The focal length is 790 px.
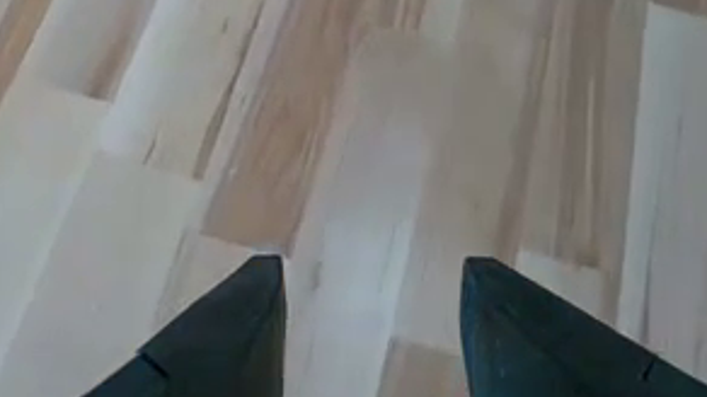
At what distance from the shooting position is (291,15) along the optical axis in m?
0.353

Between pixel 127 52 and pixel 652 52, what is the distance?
0.797 ft

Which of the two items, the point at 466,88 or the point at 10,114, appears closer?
the point at 10,114

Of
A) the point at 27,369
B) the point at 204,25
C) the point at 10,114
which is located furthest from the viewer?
the point at 204,25

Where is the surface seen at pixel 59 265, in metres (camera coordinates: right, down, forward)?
(-0.113, 0.025, 0.296)

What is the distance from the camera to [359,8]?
36.0 centimetres

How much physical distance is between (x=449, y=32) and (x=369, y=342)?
0.149m

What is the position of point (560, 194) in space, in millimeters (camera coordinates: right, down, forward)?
(88, -2, 340)

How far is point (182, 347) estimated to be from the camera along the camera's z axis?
7.5 cm

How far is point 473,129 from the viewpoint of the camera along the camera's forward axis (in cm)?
34.5

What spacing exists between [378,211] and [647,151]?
4.97 inches

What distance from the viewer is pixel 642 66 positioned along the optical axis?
0.371 metres

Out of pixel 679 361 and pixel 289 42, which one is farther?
pixel 289 42

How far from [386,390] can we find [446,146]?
0.107 m

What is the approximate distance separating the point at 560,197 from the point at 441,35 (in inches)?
3.58

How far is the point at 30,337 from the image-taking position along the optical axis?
0.934 ft

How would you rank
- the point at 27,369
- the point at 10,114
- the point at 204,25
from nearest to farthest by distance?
the point at 27,369 → the point at 10,114 → the point at 204,25

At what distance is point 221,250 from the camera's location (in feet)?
1.011

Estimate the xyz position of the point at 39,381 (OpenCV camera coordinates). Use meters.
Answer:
(-0.113, 0.066, 0.280)

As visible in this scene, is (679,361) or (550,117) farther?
(550,117)

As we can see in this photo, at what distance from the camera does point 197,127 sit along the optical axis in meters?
0.326

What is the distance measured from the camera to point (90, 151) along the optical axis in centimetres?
31.5

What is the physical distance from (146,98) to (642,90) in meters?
0.224
